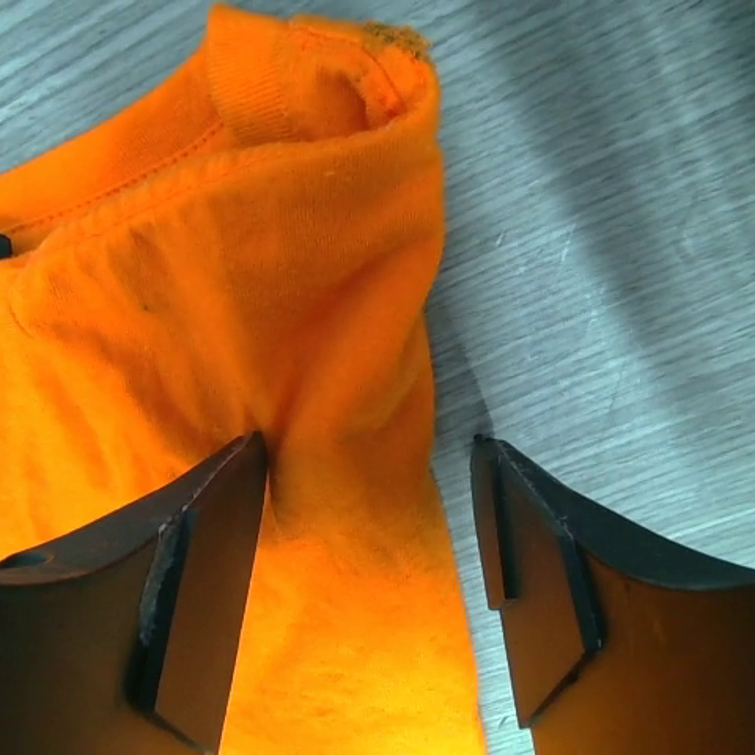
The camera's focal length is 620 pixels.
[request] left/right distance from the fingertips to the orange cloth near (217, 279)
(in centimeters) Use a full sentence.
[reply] The sideways correction needed to align the end effector with the orange cloth is 3.0cm left.
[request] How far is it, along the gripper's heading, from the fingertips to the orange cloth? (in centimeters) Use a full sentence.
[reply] Along where the gripper points, the separation between its tips and the orange cloth is 1.2cm.
